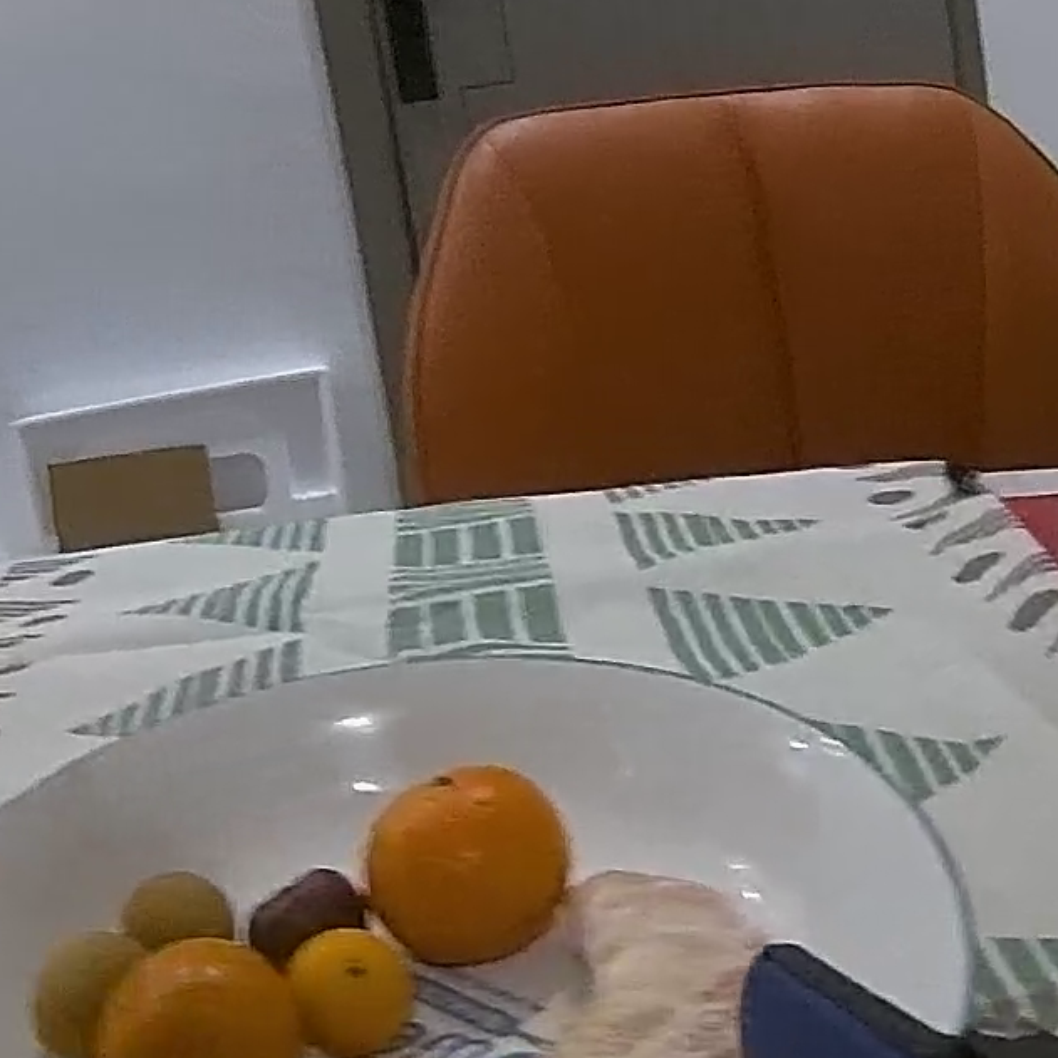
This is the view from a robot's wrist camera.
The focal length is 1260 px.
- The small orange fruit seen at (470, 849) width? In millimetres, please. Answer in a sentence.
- The physical width of the small orange fruit seen at (470, 849) comes out to 41 millimetres.
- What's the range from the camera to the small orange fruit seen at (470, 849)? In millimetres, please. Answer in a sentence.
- In this image, the depth of the small orange fruit seen at (470, 849) is roughly 242 millimetres.
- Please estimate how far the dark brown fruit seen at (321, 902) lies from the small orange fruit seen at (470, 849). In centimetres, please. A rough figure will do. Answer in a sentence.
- The dark brown fruit seen at (321, 902) and the small orange fruit seen at (470, 849) sit about 3 centimetres from each other.
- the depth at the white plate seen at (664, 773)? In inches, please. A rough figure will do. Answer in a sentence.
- From the viewpoint of this photo, the white plate seen at (664, 773) is 10 inches away.
